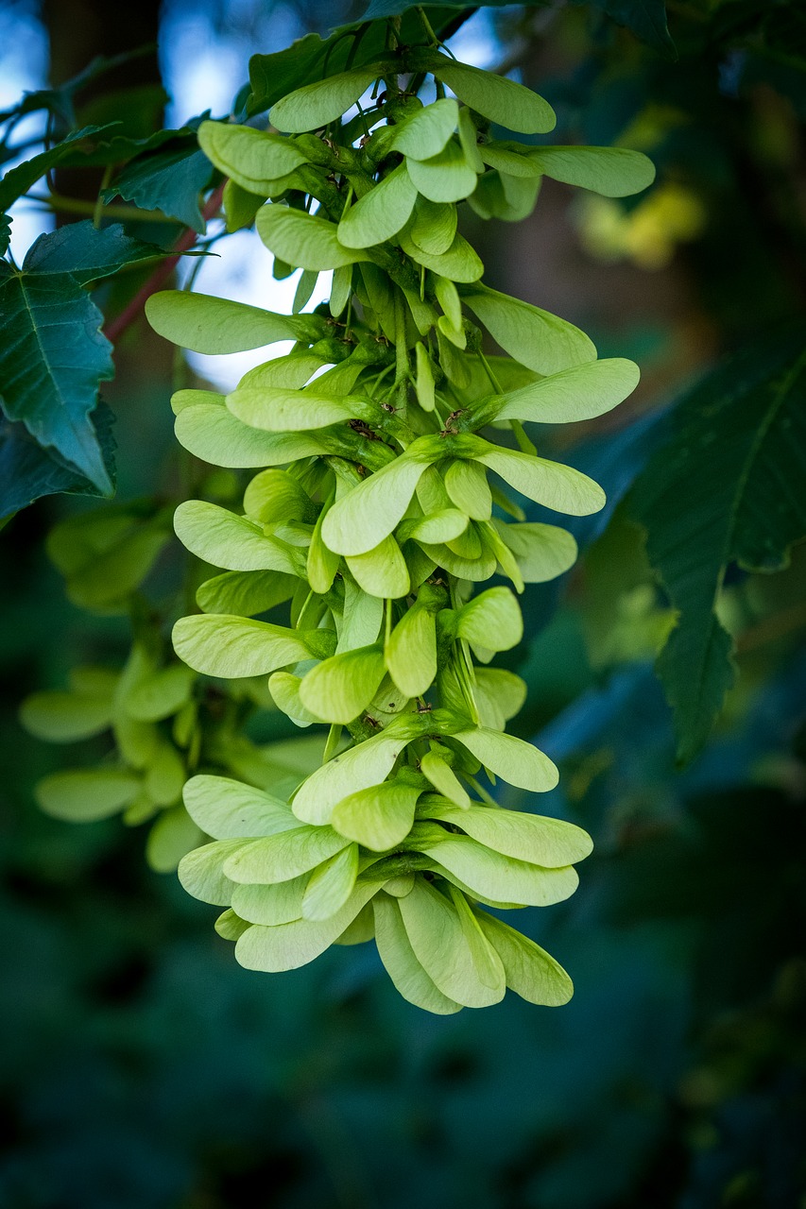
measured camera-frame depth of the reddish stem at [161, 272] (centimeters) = 33.4
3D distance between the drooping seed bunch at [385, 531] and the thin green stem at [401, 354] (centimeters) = 4.0
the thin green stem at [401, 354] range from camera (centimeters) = 25.8
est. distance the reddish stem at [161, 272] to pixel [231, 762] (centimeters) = 11.9
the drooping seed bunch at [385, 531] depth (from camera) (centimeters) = 23.7
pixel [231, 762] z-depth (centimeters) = 34.0
